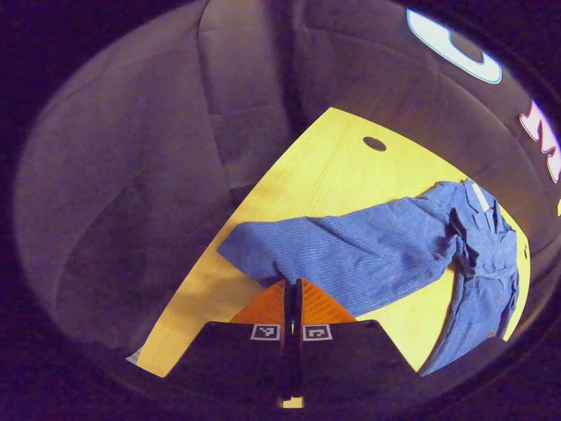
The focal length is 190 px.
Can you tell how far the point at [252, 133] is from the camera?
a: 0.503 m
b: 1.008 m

a

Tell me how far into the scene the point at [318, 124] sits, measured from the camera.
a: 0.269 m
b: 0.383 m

b

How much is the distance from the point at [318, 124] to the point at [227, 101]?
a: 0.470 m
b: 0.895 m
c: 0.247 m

c

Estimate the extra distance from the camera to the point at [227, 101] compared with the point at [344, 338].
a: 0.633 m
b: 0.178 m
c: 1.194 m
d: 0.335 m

d

